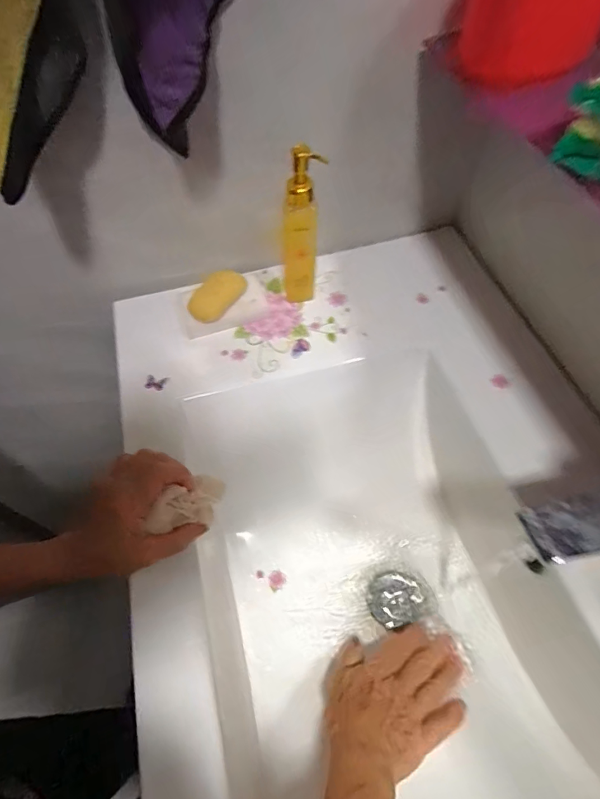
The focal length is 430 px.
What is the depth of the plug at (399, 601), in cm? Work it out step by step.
Edges: (395, 570), (395, 632)
True size ≈ 6.7 cm
Size in the image = 632 - 570 = 62 px
Distance from the camera = focal length · true size / size in the image = 430 · 6.7 / 62 = 46.5 cm
